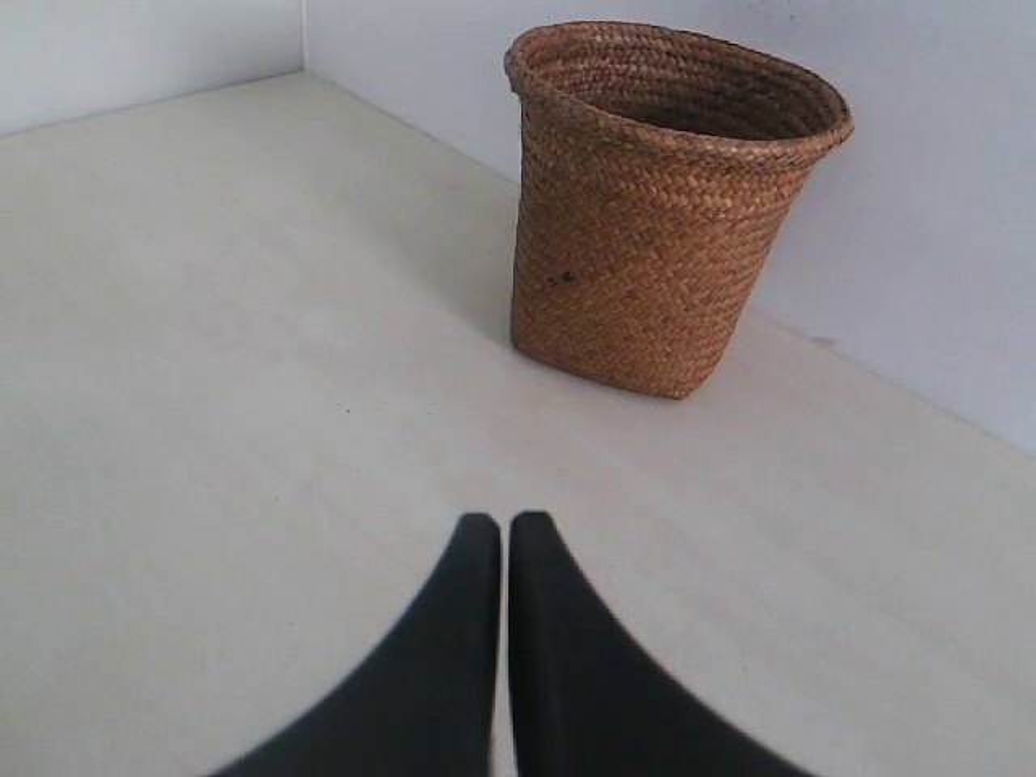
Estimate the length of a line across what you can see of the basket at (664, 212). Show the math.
True span ~ 30.8 cm
Edge pixels: (584, 378), (698, 34)
Span in pixels = sqrt((698 - 584)**2 + (378 - 34)**2) = 362 px
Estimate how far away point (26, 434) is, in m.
0.57
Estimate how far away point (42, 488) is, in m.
0.53
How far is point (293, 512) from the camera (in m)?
0.54
